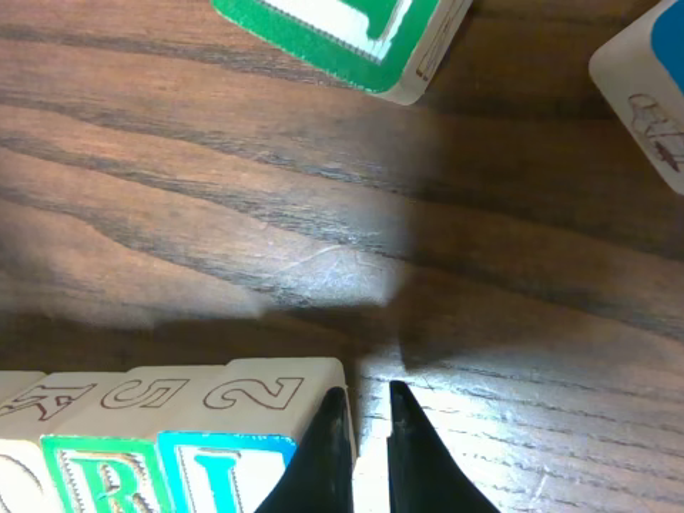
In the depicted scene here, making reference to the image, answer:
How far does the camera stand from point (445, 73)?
87mm

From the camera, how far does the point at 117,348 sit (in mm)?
127

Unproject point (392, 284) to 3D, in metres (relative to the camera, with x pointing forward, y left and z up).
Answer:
(0.101, -0.011, -0.006)

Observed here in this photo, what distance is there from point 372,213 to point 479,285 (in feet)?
0.09

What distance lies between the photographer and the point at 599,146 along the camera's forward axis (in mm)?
84

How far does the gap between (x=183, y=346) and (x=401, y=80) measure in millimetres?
90

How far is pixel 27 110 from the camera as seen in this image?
0.12 m

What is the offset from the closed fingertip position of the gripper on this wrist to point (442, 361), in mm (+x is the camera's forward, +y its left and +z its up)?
(8, -20, 11)

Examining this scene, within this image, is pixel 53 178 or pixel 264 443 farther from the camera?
pixel 53 178

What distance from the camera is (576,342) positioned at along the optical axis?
9.4 centimetres

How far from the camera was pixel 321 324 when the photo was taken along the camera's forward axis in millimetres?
109

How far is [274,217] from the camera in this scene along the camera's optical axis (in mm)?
105

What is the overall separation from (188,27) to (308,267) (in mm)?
57

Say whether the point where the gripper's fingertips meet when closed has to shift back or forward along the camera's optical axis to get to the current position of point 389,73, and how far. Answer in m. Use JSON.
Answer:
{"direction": "back", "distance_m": 0.033}

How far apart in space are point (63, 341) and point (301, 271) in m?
0.08

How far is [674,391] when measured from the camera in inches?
3.60

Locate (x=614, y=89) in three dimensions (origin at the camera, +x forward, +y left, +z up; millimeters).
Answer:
(73, -44, 27)

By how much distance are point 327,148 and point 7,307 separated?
0.11 m

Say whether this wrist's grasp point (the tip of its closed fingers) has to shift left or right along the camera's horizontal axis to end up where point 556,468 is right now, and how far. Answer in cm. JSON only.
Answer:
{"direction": "right", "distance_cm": 4.6}

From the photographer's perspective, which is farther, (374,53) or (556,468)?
(556,468)

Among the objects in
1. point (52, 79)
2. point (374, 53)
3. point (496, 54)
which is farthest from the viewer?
point (52, 79)

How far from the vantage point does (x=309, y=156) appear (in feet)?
0.32

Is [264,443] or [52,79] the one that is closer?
[264,443]

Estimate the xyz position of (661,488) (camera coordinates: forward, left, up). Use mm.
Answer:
(97, -69, -50)

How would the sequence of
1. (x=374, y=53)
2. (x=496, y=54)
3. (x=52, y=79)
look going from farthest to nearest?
(x=52, y=79) > (x=496, y=54) > (x=374, y=53)

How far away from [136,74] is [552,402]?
11.7cm

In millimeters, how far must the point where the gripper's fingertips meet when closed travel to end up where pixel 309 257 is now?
37
